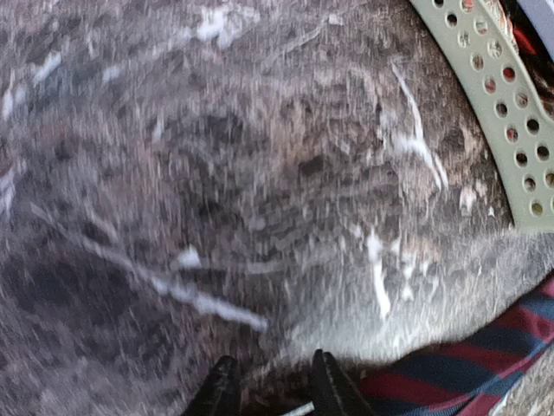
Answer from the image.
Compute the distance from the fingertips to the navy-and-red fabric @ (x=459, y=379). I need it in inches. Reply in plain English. The separation between the fingertips and the navy-and-red fabric measures 3.5 inches.
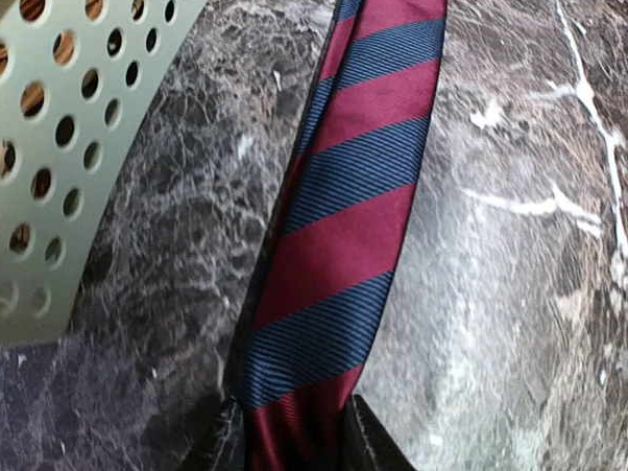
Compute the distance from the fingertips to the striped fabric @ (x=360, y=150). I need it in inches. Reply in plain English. The separation between the fingertips and the striped fabric measures 3.2 inches.
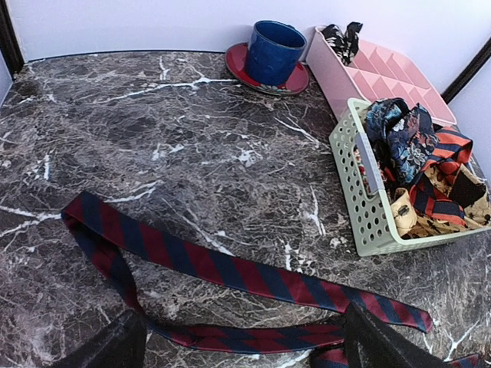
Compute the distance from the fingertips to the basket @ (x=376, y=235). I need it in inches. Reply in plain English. The separation between the fingertips and the basket @ (x=376, y=235) measures 9.4 inches.
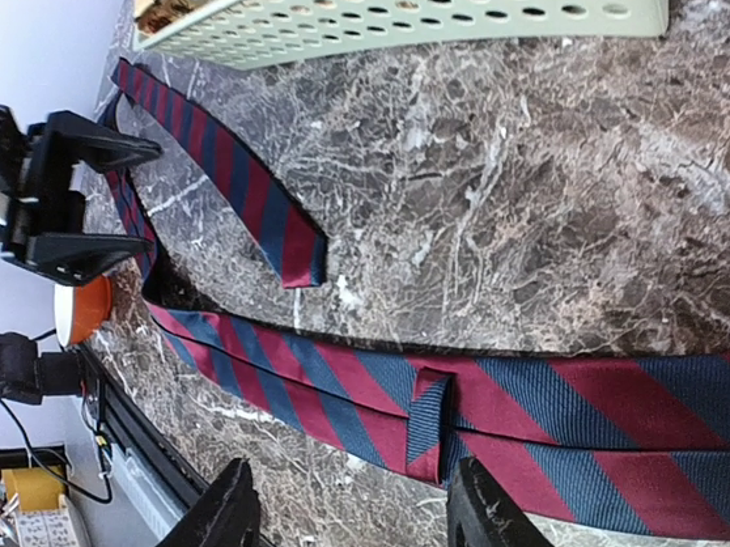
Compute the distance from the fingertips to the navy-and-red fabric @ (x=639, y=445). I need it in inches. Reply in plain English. The separation between the fingertips and the navy-and-red fabric @ (x=639, y=445) measures 3.7 inches.
